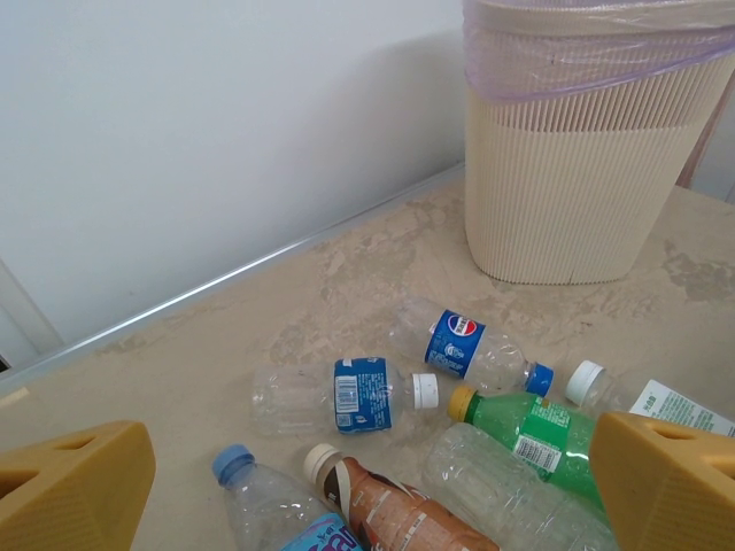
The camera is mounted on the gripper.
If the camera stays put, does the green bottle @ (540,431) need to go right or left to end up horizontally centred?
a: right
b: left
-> b
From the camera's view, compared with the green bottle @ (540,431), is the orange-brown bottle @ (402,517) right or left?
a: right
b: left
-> b
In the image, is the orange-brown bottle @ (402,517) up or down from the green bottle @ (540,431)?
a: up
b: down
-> b
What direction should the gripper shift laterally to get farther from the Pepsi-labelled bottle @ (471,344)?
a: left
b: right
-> a
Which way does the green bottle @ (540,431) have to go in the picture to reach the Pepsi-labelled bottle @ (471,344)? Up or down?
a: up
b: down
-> a
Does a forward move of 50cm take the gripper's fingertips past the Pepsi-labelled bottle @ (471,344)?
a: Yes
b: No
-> a
